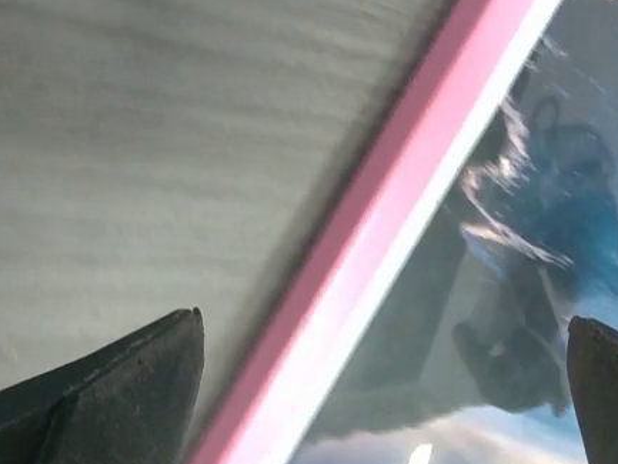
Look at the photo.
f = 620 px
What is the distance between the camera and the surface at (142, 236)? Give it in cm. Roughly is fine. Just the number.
23
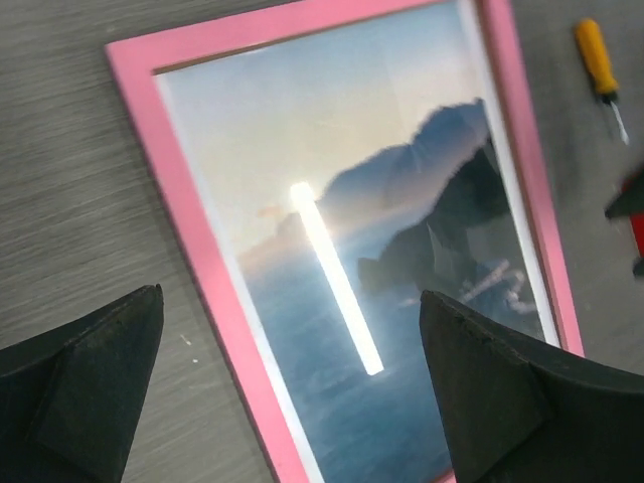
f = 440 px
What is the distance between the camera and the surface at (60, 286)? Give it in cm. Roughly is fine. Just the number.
27
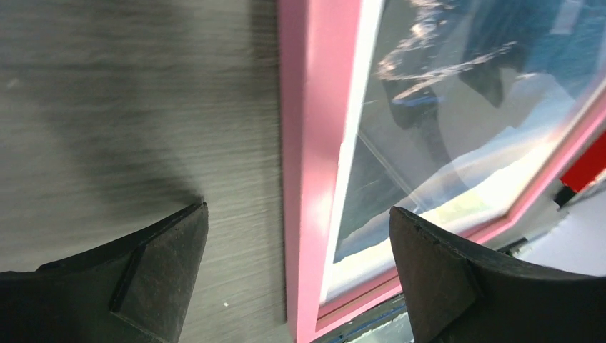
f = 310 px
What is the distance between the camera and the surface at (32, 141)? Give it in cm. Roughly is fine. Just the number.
10
